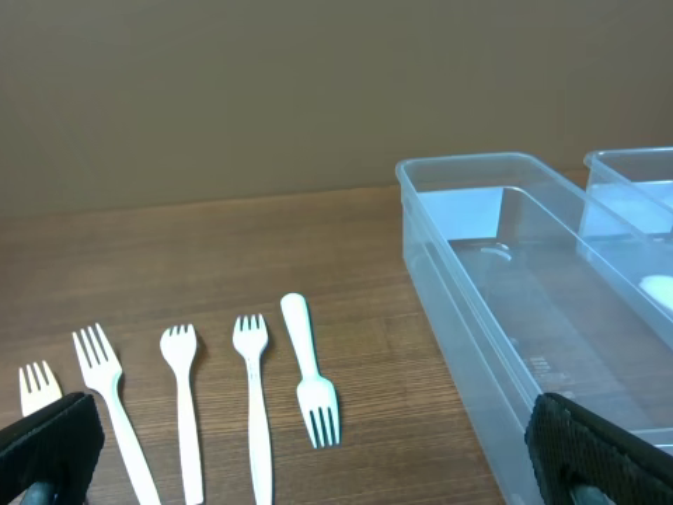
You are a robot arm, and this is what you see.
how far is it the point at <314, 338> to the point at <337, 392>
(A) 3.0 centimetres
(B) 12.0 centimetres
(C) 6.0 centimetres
C
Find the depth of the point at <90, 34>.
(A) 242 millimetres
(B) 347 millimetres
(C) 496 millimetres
C
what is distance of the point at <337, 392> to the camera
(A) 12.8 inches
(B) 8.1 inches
A
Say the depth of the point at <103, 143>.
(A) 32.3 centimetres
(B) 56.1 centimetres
B
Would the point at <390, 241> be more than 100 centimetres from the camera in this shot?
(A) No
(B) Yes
A
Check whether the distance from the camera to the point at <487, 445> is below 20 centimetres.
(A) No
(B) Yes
A
